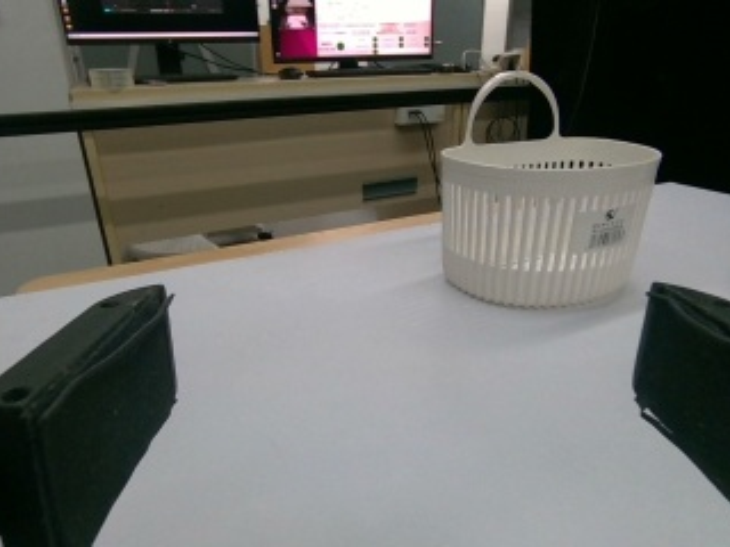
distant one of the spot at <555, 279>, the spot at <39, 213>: The spot at <39, 213>
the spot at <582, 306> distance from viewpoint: 36.2 cm
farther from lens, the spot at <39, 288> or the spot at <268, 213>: The spot at <268, 213>
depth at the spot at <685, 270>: 42.1 cm
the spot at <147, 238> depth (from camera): 141.7 cm
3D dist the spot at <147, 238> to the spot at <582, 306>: 132.5 cm
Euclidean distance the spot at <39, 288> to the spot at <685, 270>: 57.0 cm
